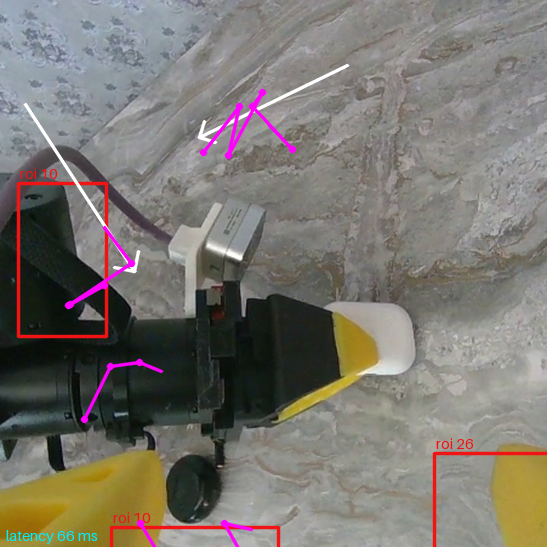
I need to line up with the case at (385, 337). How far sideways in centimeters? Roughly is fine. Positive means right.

+4

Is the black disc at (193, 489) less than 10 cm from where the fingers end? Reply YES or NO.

NO

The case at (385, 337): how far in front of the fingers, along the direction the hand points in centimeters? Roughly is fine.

17

